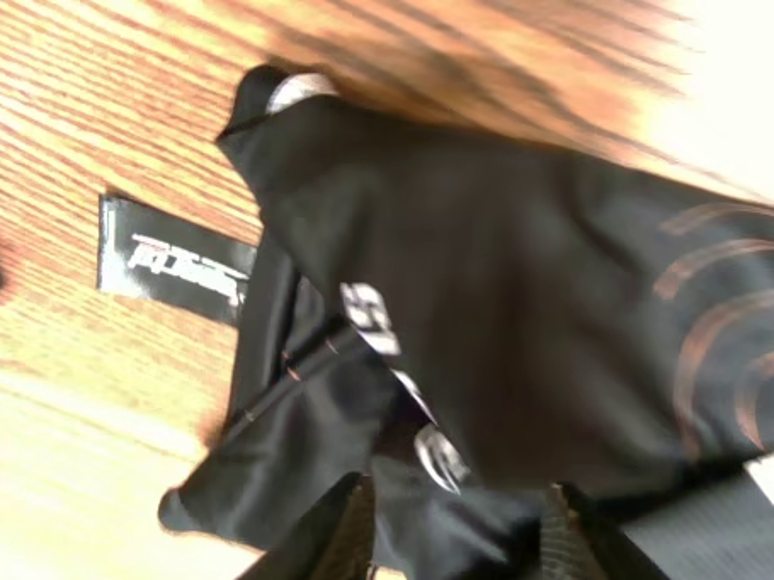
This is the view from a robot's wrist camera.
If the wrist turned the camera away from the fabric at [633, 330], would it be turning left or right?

left

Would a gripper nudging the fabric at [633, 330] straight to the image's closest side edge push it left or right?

right

